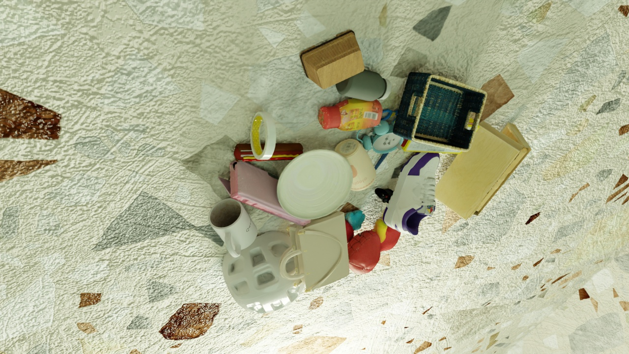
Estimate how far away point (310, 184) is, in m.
0.988
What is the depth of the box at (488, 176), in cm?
123.1
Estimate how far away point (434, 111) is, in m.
0.969
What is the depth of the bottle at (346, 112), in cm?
96.3
